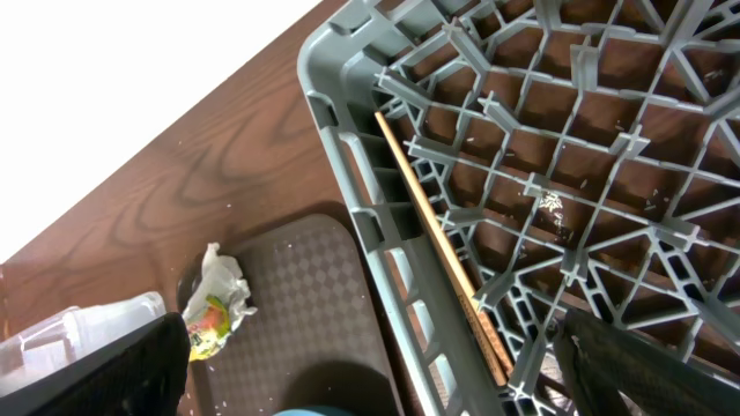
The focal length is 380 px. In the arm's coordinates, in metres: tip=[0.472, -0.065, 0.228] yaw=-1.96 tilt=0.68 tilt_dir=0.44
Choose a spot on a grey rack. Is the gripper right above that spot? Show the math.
Grey rack: pixel (376, 38)
Going straight down, the gripper lands at: (516, 255)
Error right in the picture ≈ -0.097 m
Error up in the picture ≈ 0.170 m
Picture right, in the arm's axes = (cos(yaw), sin(yaw)) = (cos(-1.96), sin(-1.96)) = (-0.379, -0.925)
Picture up, in the arm's axes = (-sin(yaw), cos(yaw)) = (0.925, -0.379)
Move = error right × picture right + error up × picture up = -0.097 × (-0.379, -0.925) + 0.170 × (0.925, -0.379) = (0.194, 0.025) m
New position = tip + move = (0.472, -0.065) + (0.194, 0.025) = (0.666, -0.040) m
Length of the move = √(0.194² + 0.025²) = 0.196 m
Lined up (within 0.02 m)? 0.196 ≥ 0.02, so no
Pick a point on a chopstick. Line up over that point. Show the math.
Chopstick: pixel (487, 335)
Going straight down, the gripper lands at: (516, 255)
Error right in the picture ≈ -0.020 m
Error up in the picture ≈ -0.062 m
Picture right, in the arm's axes = (cos(yaw), sin(yaw)) = (cos(-1.96), sin(-1.96)) = (-0.379, -0.925)
Picture up, in the arm's axes = (-sin(yaw), cos(yaw)) = (0.925, -0.379)
Move = error right × picture right + error up × picture up = -0.020 × (-0.379, -0.925) + (-0.062) × (0.925, -0.379) = (-0.050, 0.042) m
New position = tip + move = (0.472, -0.065) + (-0.050, 0.042) = (0.422, -0.023) m
Length of the move = √((-0.050)² + 0.042²) = 0.065 m
Lined up before moving (within 0.02 m)? 0.065 ≥ 0.02, so no
